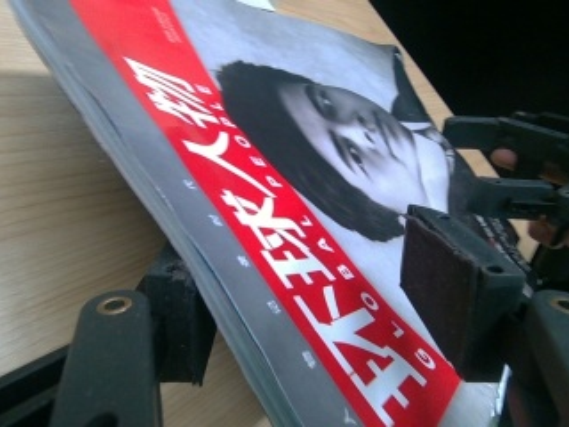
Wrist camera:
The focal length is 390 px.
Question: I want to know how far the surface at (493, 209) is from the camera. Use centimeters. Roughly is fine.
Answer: 23 cm

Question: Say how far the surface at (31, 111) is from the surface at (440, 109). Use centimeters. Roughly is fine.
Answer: 50 cm

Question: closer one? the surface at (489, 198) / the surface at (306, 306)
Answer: the surface at (306, 306)

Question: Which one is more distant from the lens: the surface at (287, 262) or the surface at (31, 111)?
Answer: the surface at (31, 111)

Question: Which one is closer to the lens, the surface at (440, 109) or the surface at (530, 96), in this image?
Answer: the surface at (440, 109)

